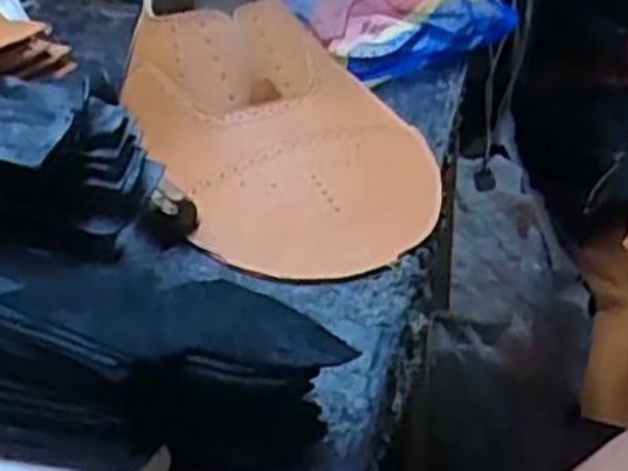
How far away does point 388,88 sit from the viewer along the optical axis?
2.336 feet

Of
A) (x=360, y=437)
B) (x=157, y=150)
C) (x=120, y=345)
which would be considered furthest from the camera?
(x=157, y=150)

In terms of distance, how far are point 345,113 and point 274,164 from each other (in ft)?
0.235

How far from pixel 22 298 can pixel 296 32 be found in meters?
0.330

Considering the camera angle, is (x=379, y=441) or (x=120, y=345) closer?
(x=120, y=345)

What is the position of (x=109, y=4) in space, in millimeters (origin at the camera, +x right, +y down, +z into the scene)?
(-186, -209, 867)

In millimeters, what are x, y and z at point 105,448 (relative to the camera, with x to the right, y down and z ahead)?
(-89, 91, 381)

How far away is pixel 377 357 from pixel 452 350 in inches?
27.84

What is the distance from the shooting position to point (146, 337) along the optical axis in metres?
0.383

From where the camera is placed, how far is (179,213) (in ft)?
1.794

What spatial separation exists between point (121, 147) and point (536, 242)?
956 millimetres

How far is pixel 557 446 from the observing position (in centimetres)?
118.8

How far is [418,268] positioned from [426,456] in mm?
700

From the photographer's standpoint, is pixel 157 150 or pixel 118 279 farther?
pixel 157 150

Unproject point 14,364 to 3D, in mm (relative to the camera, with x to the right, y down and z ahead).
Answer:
(-123, 54, 375)

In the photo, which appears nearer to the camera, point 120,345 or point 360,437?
point 120,345

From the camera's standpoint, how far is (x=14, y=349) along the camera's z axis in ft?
1.222

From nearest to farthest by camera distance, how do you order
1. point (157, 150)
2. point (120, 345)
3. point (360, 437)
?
point (120, 345) < point (360, 437) < point (157, 150)

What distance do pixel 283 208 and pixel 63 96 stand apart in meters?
0.150

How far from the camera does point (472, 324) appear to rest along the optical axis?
1.194 meters

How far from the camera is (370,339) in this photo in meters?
0.474

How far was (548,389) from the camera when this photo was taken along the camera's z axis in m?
1.239

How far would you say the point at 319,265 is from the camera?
1.729 feet
